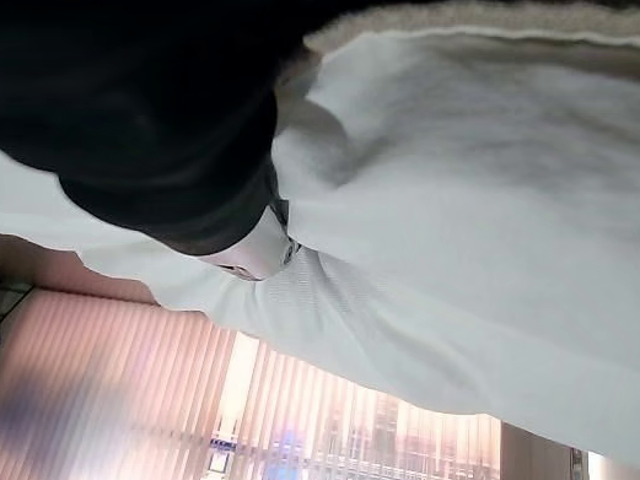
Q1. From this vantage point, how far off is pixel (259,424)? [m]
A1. 1.86

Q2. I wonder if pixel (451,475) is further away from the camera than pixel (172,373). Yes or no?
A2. No.

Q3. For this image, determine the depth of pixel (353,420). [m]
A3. 1.84

